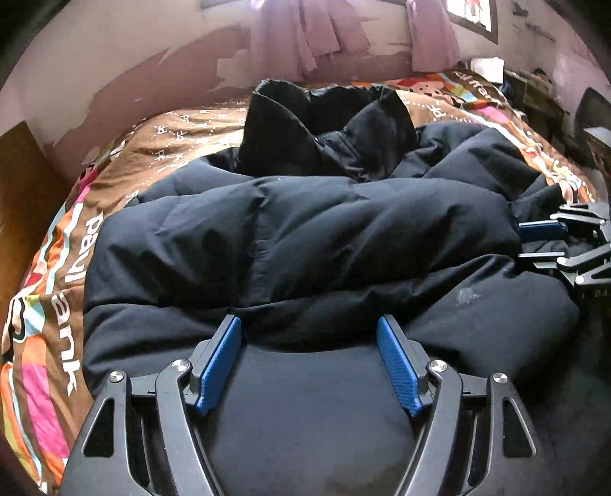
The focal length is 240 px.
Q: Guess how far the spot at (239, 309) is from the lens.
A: 11.2 cm
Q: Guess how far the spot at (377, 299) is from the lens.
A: 10.7 cm
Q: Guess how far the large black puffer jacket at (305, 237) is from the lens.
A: 11.4 cm
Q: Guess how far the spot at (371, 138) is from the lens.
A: 23.9 cm
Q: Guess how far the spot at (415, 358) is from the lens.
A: 7.5 cm
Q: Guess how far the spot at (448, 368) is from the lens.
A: 6.5 cm
